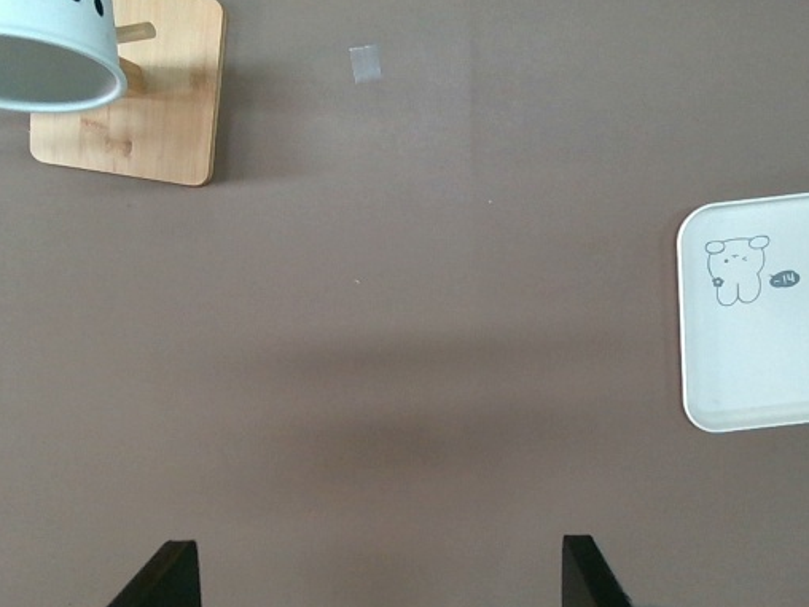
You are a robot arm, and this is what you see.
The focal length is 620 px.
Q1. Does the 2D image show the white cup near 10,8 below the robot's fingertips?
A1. no

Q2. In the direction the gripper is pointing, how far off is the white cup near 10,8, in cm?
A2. 11.3 cm

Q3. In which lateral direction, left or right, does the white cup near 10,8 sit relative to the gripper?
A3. left

